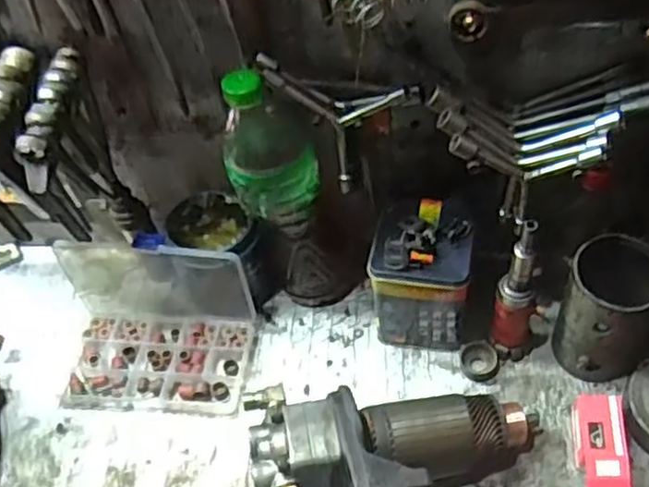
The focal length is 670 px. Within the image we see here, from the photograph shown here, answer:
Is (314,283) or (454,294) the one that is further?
(314,283)

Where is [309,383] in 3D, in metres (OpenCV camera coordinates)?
(-0.013, 0.145, 0.704)

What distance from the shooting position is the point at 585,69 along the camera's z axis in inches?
22.16

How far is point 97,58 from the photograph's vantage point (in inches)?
25.10

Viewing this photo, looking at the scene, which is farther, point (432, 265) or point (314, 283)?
point (314, 283)

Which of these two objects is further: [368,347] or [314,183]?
[368,347]

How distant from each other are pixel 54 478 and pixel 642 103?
2.034ft

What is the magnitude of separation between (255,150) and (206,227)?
0.562 ft

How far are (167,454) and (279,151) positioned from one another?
11.98 inches

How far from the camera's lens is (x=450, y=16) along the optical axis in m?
0.535

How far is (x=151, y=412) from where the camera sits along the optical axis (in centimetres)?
70.3

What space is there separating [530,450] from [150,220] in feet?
1.507

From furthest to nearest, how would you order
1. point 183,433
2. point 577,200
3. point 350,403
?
point 183,433
point 577,200
point 350,403

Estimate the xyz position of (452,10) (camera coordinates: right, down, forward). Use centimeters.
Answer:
(10.2, -17.9, 53.4)

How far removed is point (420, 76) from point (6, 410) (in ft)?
1.686

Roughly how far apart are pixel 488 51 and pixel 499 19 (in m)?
0.027

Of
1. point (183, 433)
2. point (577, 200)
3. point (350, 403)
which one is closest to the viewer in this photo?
point (350, 403)

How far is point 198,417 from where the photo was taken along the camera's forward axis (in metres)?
0.694

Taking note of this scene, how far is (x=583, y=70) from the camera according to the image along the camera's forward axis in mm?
564

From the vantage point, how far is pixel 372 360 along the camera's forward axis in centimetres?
71.2

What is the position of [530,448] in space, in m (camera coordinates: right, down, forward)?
(0.200, 0.201, 0.621)

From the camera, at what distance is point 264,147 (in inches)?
25.33

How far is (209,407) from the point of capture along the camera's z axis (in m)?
0.697
